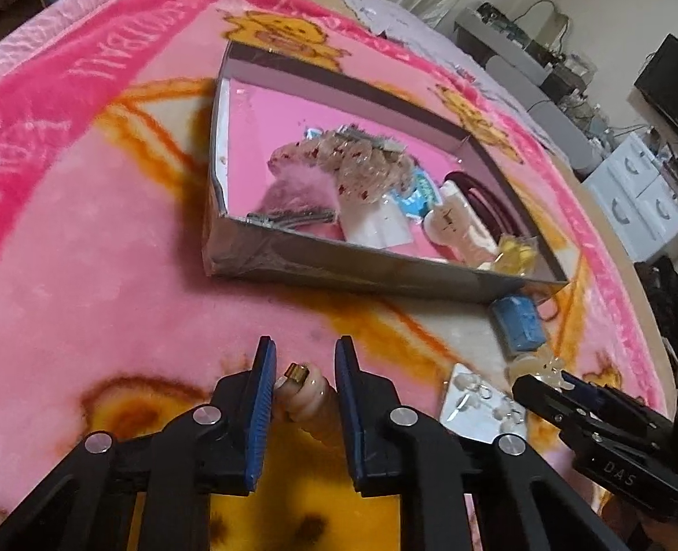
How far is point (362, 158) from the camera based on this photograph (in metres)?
0.202

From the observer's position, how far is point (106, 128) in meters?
0.183

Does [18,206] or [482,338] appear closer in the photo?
[18,206]

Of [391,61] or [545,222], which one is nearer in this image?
[545,222]

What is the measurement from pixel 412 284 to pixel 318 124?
0.176 m

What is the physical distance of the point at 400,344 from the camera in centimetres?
19.0

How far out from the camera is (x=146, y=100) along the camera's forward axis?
8.49 inches

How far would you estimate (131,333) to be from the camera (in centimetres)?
12.6

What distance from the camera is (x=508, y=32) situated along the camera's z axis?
2187 mm

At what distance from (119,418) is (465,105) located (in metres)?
0.733

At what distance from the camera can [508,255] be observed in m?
0.250

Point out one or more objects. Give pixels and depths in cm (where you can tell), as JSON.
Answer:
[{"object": "small blue packet", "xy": [519, 322], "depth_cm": 23.0}, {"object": "grey open box", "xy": [362, 274], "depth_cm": 17.9}, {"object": "peach spiral hair tie", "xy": [312, 396]}]

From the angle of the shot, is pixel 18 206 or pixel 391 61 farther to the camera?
pixel 391 61

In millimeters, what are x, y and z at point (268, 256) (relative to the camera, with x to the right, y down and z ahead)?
(-31, -8, 155)

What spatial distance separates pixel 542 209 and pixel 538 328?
0.332 meters

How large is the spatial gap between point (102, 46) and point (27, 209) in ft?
0.732

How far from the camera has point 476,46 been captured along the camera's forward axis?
226.0 cm

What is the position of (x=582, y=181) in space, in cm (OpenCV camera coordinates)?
(131.2, -47.7, 152.7)
